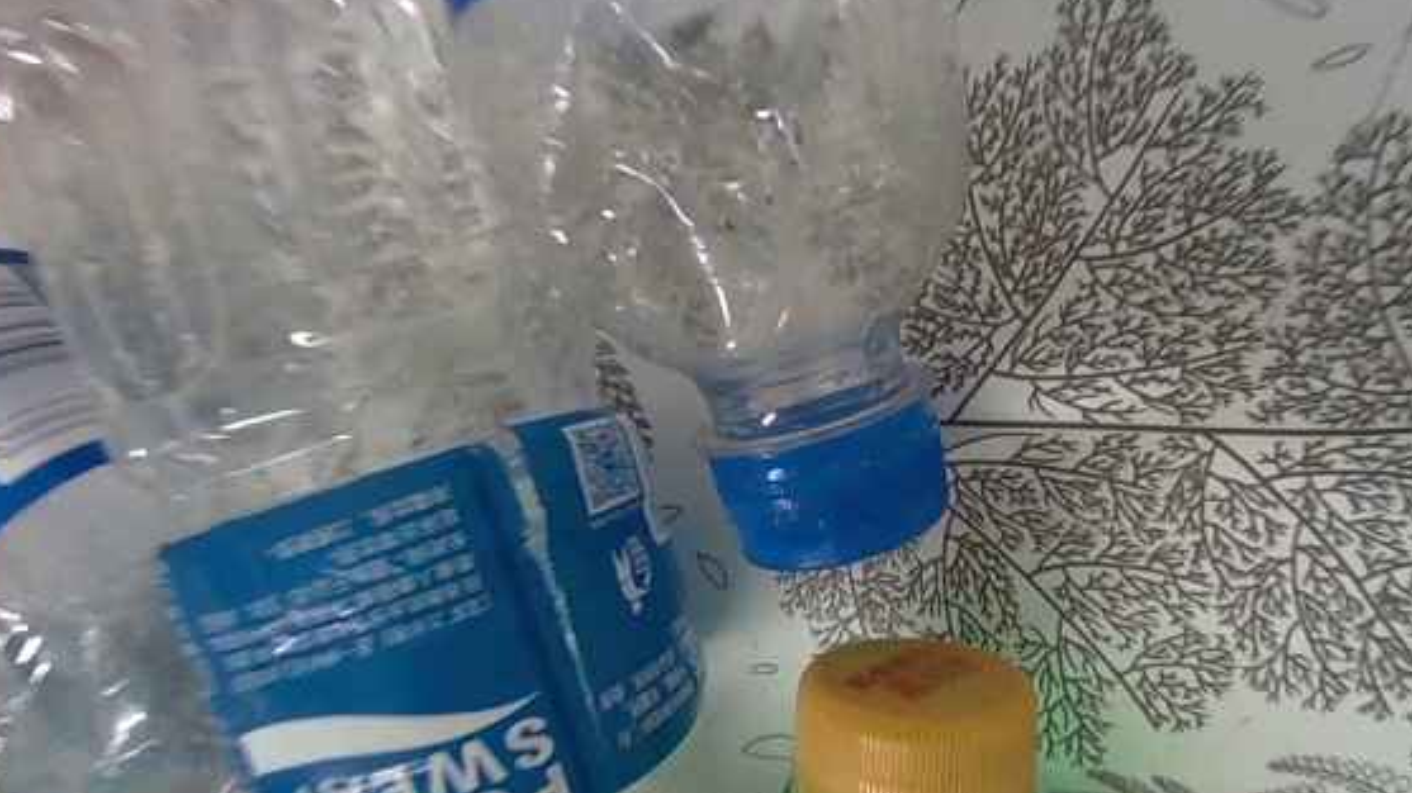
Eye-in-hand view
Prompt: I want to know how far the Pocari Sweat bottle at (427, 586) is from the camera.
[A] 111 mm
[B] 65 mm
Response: A

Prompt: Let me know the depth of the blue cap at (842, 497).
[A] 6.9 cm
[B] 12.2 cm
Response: B

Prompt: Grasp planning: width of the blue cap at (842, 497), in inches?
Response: 0.6 in

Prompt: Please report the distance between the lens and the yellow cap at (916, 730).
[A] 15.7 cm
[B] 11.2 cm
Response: B

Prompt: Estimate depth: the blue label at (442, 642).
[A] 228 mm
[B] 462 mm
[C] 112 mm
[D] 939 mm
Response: C

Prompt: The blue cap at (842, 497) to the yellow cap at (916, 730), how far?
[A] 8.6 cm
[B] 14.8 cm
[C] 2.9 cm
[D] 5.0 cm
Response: C

